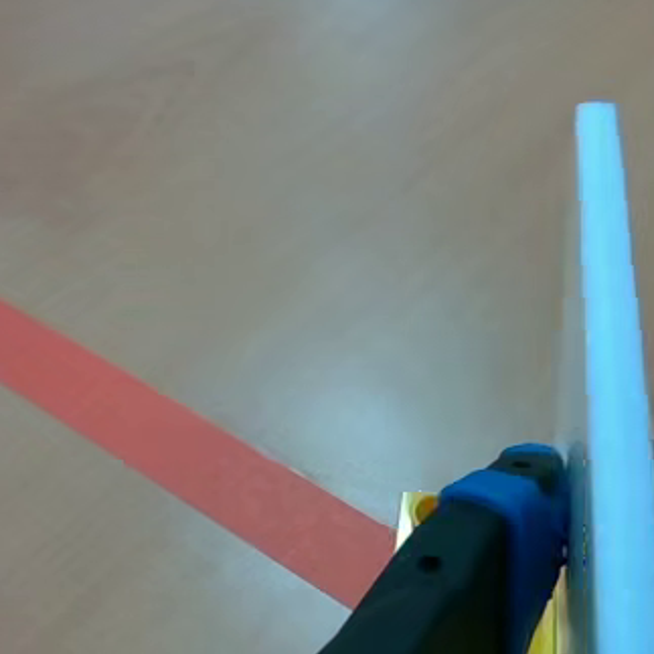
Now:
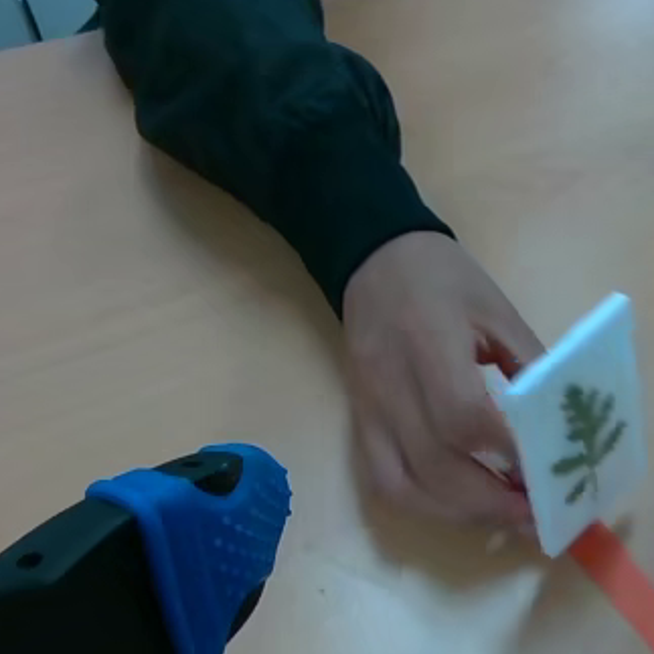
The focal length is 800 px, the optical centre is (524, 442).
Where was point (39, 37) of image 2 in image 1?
out of view
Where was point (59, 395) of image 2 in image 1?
out of view
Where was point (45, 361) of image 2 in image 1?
out of view
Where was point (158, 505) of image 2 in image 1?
on the gripper
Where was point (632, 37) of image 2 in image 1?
out of view
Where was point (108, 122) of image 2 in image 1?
out of view
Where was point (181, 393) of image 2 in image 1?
out of view
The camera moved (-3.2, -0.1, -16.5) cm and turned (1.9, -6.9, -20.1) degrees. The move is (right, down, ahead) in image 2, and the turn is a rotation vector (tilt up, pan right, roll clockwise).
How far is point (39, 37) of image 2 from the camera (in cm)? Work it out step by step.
In image 1: out of view, so can't triangulate
Estimated depth: about 87.8 cm
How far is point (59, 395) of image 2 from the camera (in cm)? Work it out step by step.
In image 1: out of view, so can't triangulate
Estimated depth: about 34.3 cm
